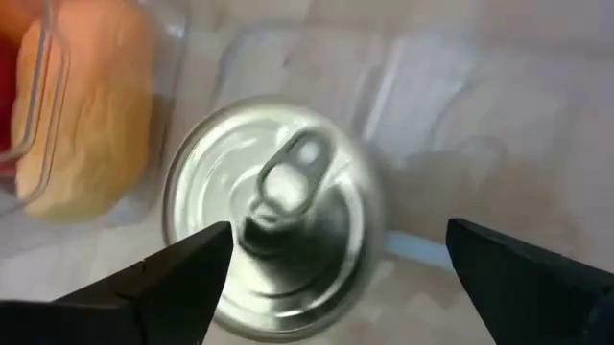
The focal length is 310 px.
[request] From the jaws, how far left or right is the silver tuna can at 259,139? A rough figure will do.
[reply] Should be 3 cm to the left.
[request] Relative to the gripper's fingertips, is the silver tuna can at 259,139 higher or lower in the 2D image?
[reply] The silver tuna can at 259,139 is higher in the 2D image.
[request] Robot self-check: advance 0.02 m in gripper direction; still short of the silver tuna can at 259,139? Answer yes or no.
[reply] yes
